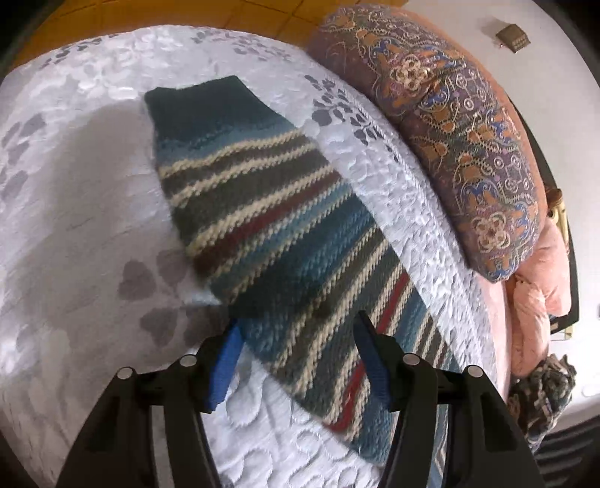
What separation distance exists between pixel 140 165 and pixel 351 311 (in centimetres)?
16.6

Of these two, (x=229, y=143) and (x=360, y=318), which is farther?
(x=229, y=143)

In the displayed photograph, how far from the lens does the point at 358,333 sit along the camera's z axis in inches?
4.33

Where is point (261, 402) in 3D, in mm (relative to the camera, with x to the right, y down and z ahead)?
(-20, 78, 104)

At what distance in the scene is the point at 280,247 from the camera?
0.139 meters

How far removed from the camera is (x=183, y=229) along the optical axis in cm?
11.1

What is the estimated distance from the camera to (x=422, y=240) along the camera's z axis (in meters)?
0.252

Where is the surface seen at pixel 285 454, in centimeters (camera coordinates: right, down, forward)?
(-0.8, 11.5, 9.7)

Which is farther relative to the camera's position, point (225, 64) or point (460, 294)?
point (460, 294)

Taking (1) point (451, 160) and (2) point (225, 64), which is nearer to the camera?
(2) point (225, 64)

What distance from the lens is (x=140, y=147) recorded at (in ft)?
0.350

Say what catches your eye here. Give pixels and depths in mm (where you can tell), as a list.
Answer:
- patterned purple-orange pillow (450, 131): 260 mm
- white-grey quilted cover (75, 225)
- dark teal cuff (195, 105): 139 mm

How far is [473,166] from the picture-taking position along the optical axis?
25.8 centimetres

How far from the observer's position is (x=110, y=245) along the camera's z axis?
86 millimetres

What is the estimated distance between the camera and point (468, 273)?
339 millimetres

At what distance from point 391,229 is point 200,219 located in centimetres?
17.9

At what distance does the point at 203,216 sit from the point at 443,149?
1.167 feet

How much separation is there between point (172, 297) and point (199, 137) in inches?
4.21
